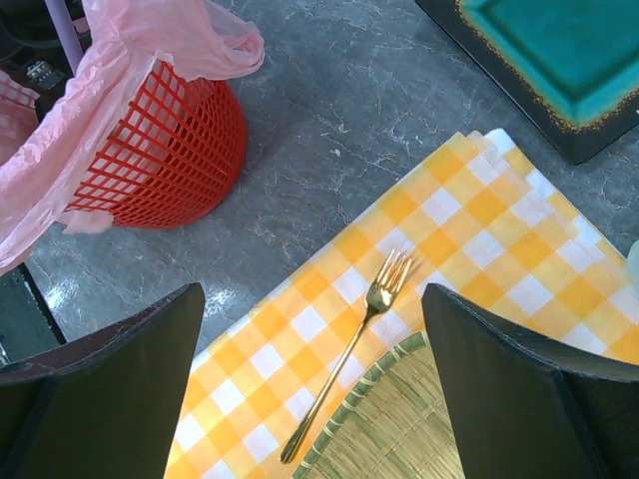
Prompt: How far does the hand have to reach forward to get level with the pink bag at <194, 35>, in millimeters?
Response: Approximately 130 mm.

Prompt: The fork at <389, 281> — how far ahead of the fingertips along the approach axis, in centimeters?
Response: 11 cm or so.

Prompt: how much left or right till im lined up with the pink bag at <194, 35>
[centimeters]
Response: Around 6 cm left.

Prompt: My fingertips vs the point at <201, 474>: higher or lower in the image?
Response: In the image, the fingertips appear higher than the point at <201, 474>.

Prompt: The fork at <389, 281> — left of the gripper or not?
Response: No

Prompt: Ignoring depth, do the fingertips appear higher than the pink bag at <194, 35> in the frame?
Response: No.

